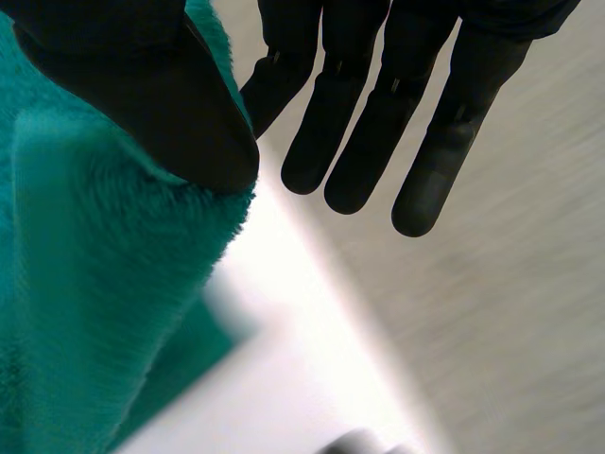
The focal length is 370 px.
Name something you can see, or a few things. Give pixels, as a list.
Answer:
- towel (95, 285)

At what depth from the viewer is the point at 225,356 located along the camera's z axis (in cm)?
27.3

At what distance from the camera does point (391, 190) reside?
58.7 cm

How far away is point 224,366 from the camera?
0.878ft

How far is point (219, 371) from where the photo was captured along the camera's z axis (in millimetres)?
263
